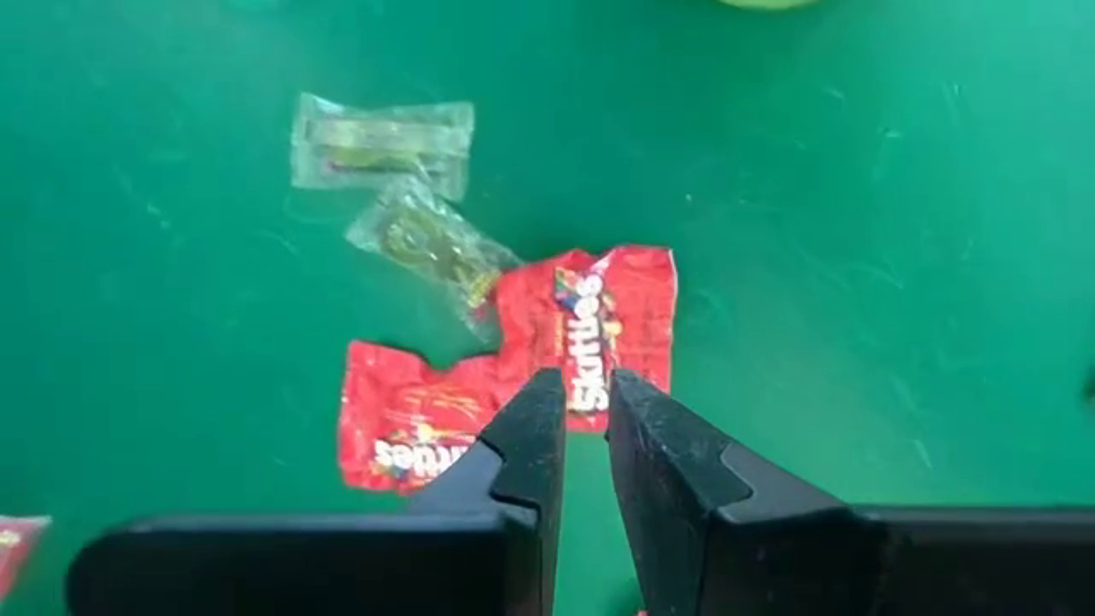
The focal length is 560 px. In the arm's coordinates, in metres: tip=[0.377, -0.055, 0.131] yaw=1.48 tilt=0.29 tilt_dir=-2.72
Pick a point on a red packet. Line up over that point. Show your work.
Red packet: at (587, 307)
Where the gripper would land: (612, 318)
Gap right in the picture: about -0.011 m
Gap up in the picture: about 0.005 m
Picture right, in the arm's axes = (cos(yaw), sin(yaw)) = (cos(1.48), sin(1.48)) = (0.091, 0.996)
Picture up, in the arm's axes = (-sin(yaw), cos(yaw)) = (-0.996, 0.091)
Move = gap right * picture right + gap up * picture up = -0.011 * (0.091, 0.996) + 0.005 * (-0.996, 0.091) = (-0.006, -0.011) m
Goal = tip + move = (0.377, -0.055) + (-0.006, -0.011) = (0.371, -0.066) m
Length of the move = sqrt((-0.006)^2 + (-0.011)^2) = 0.013 m
Already lined up (within 0.02 m)? 0.013 < 0.02, so yes
